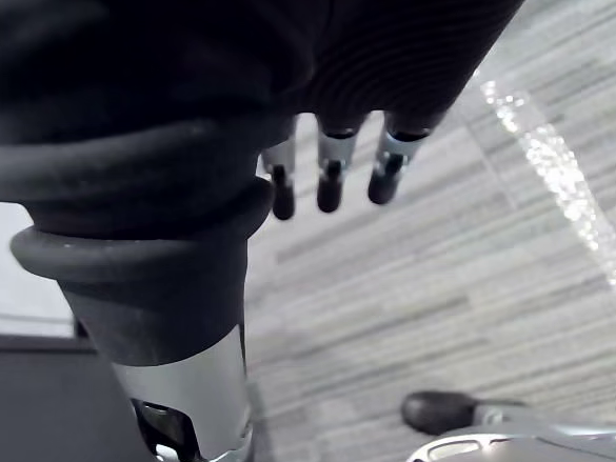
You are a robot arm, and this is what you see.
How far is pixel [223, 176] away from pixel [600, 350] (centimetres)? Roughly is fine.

Somewhere around 59cm.

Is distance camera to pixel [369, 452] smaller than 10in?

no

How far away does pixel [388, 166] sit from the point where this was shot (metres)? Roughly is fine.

0.15m from the camera.

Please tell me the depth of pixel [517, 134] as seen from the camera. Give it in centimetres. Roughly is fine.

It's about 57cm away.

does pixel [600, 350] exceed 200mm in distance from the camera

yes

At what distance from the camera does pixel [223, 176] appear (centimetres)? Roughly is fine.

About 5cm.

